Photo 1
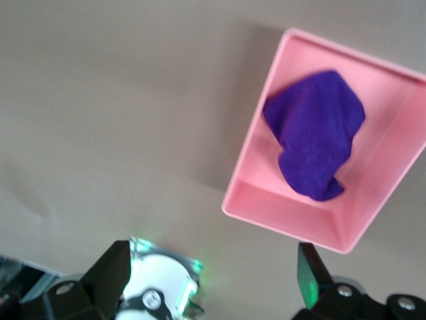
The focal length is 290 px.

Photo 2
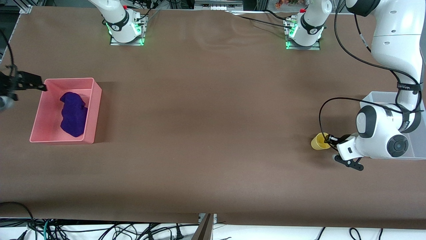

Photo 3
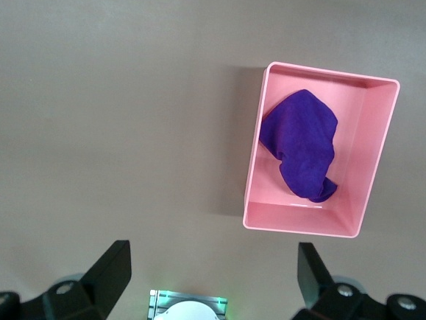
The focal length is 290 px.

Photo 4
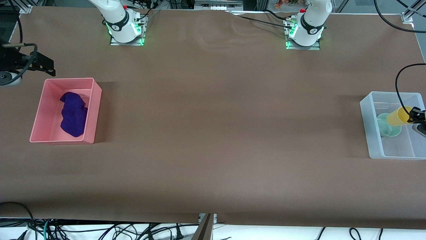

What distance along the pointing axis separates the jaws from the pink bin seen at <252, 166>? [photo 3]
37.8 centimetres
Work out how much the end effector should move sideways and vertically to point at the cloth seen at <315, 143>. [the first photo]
right 15.2 centimetres, up 2.2 centimetres
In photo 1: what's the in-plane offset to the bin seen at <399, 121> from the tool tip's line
right 28.7 centimetres, up 6.2 centimetres
